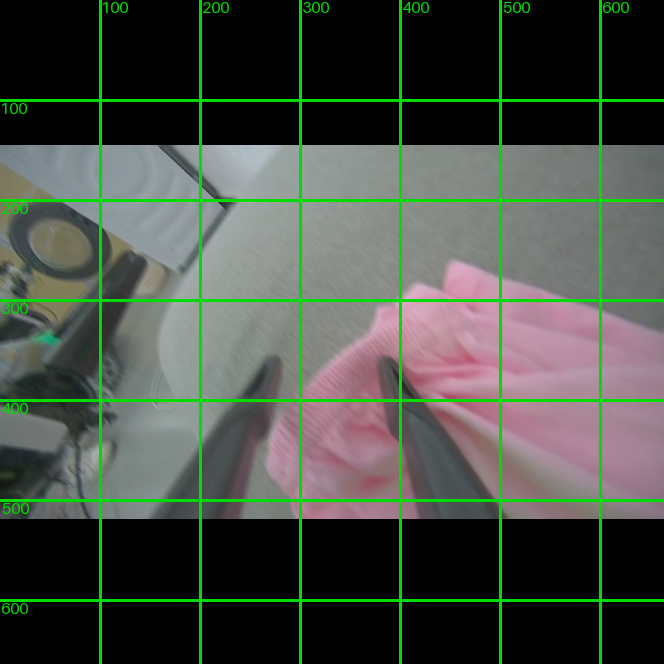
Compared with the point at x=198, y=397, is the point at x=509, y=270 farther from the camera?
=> No
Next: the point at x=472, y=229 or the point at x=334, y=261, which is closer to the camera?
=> The point at x=472, y=229
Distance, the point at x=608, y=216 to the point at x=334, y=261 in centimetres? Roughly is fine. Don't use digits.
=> Sixteen centimetres
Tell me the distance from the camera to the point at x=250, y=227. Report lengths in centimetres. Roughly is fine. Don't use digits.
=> Thirty-one centimetres
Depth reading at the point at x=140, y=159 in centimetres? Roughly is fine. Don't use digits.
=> One hundred two centimetres
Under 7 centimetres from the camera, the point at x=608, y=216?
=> No
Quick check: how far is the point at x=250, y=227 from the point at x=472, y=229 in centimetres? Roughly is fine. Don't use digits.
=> Twenty-five centimetres
